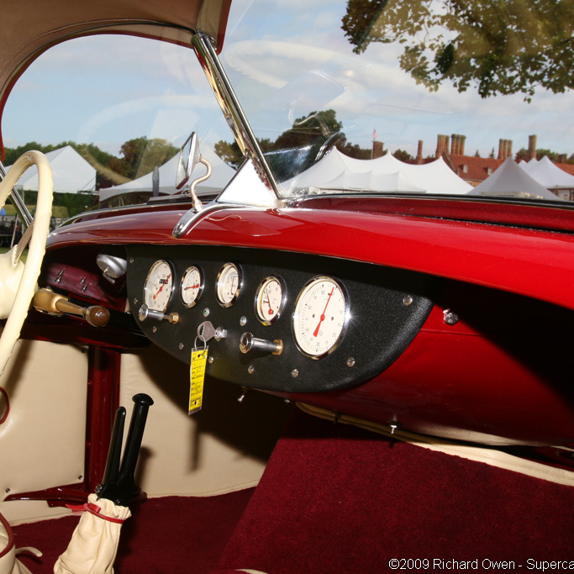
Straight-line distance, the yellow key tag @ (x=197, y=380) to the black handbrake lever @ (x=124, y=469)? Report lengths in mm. 171mm.
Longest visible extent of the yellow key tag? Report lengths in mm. 83mm.
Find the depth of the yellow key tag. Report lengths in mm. 1121mm.
